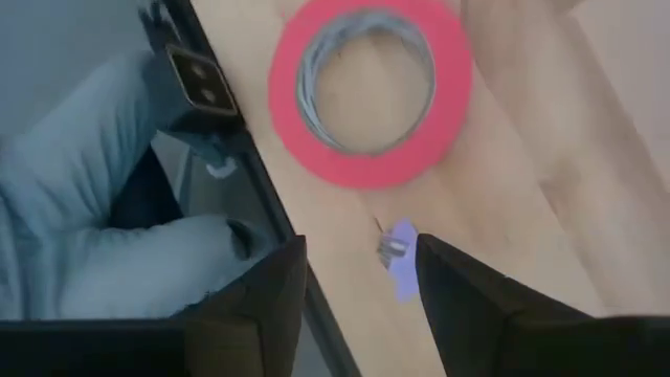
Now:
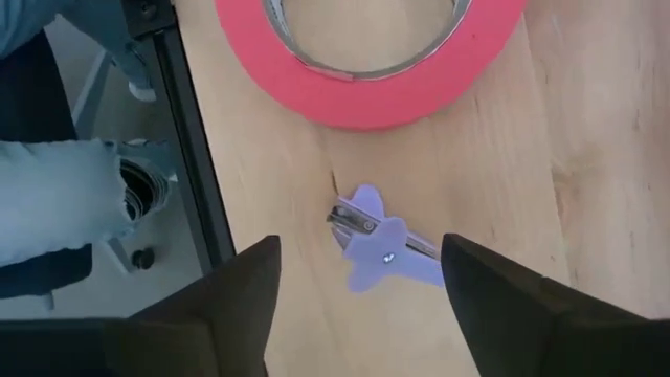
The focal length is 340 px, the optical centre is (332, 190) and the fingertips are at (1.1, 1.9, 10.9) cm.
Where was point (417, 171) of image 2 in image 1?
[436, 203]
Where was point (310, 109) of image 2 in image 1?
[349, 181]
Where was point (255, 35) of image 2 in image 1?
[304, 143]
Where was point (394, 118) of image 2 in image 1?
[405, 175]
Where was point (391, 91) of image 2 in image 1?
[398, 158]
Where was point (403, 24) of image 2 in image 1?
[399, 105]
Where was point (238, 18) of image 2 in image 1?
[291, 136]
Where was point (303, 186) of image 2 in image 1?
[357, 232]
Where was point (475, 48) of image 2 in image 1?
[446, 116]
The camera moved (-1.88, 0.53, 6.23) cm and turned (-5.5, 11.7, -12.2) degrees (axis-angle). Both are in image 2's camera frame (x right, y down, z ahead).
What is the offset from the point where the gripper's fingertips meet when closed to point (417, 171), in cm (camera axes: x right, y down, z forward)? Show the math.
Match in image 1: (436, 203)
Lens distortion: small
Without the rotation = (436, 203) rotated by (5.5, -11.7, 12.2) degrees = (363, 184)
Disparity in x = 363 - 417 = -54 px
Pixels from centre = 363 - 332 = 31 px
Depth = (focal length * move right - pixels from centre * move ahead) / disparity = (340 * (-1.88) - 31 * 6.23) / (-54) = (-639.2 - 193.13) / (-54) = -832.33 / (-54) = 15.4 cm
Right of the camera = (x - centre x) * depth / focal length = (417 - 332) * 15.4 / 340 = 3.9 cm
Down from the camera = (y - centre y) * depth / focal length = (171 - 190) * 15.4 / 340 = -0.9 cm
Offset = (right, down, depth) - fingertips = (3.9, -0.9, 15.4) - (1.1, 1.9, 10.9) = (2.8, -2.8, 4.5) cm
If I closed now, would that point be between the fingertips? no
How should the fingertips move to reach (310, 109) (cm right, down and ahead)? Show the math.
Match in image 1: (349, 181)
Lens distortion: small
Without the rotation = (349, 181) rotated by (5.5, -11.7, 12.2) degrees = (285, 144)
Disparity in y = 144 - 109 = 35 px
Pixels from centre = 144 - 190 = -46 px
Depth = (focal length * move down - pixels from centre * move ahead) / disparity = (340 * 0.53 - (-46) * 6.23) / 35 = (180.2 - (-286.58)) / 35 = 466.78 / 35 = 13.3 cm
Right of the camera = (x - centre x) * depth / focal length = (310 - 332) * 13.3 / 340 = -0.9 cm
Down from the camera = (y - centre y) * depth / focal length = (109 - 190) * 13.3 / 340 = -3.2 cm
Offset = (right, down, depth) - fingertips = (-0.9, -3.2, 13.3) - (1.1, 1.9, 10.9) = (-2.0, -5.1, 2.4) cm
If I closed now, would that point be between the fingertips? no
